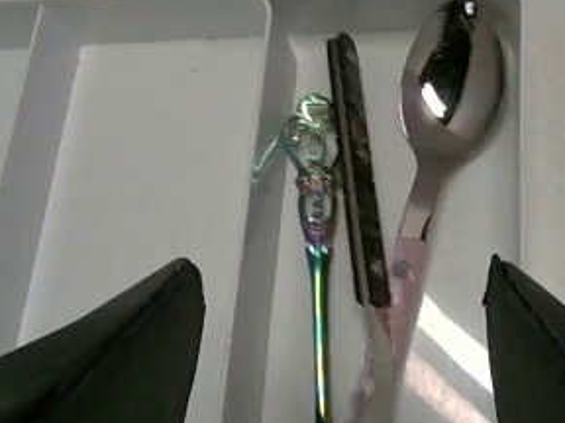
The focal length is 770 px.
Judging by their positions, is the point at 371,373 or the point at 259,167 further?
the point at 259,167

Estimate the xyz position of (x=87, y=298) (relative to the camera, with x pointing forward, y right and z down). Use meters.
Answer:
(0.311, -0.075, 0.034)

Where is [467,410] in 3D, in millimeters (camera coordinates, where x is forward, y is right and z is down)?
(260, 64, 69)

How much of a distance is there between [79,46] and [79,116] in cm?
3.4

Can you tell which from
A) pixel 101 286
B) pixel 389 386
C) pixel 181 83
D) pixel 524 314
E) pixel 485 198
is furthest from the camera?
pixel 181 83

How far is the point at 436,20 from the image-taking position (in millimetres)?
288

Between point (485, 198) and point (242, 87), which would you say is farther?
point (242, 87)

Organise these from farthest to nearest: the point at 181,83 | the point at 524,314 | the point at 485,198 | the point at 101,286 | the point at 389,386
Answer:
the point at 181,83 > the point at 101,286 > the point at 485,198 > the point at 389,386 > the point at 524,314

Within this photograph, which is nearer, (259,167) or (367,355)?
(367,355)

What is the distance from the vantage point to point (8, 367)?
96mm

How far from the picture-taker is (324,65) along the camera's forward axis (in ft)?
1.04

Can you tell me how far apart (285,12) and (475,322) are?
14.3 cm

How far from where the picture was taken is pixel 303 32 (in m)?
0.32

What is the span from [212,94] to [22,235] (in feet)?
0.31

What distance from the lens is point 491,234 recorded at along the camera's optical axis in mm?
278

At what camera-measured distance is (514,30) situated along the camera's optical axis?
275 millimetres

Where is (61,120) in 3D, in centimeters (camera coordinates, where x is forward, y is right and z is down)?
(34.1, -9.3, -3.9)

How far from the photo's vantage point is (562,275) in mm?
268

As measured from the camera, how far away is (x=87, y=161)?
33.3 cm

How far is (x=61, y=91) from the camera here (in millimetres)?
342

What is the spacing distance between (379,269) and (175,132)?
0.359 ft

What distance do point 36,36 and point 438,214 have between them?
180mm

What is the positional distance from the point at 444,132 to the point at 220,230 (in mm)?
95
